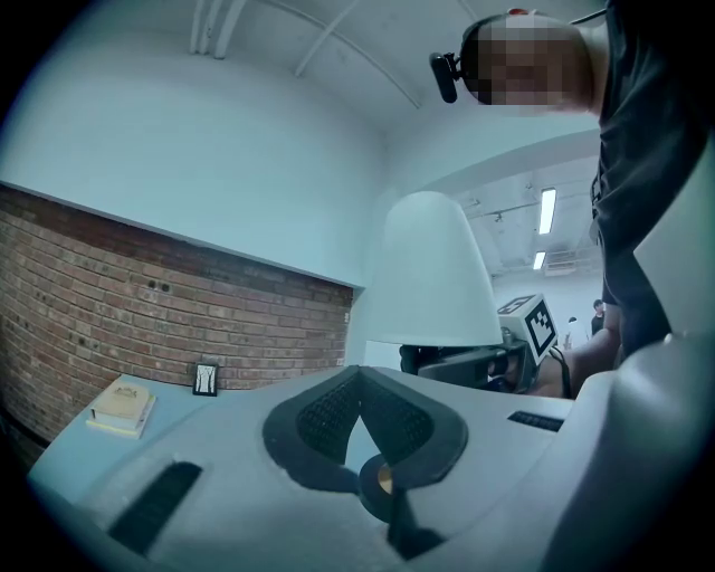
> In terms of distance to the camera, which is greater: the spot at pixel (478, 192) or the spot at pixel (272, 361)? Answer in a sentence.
The spot at pixel (478, 192) is more distant.
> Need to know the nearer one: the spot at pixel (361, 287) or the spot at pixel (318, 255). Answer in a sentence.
Pretty sure it's the spot at pixel (318, 255).
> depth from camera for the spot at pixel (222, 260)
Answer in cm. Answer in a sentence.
The depth is 70.6 centimetres.
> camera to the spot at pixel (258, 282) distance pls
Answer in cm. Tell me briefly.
Looks like 81.7 centimetres.
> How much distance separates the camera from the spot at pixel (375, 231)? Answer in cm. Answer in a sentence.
It's 113.9 centimetres away.
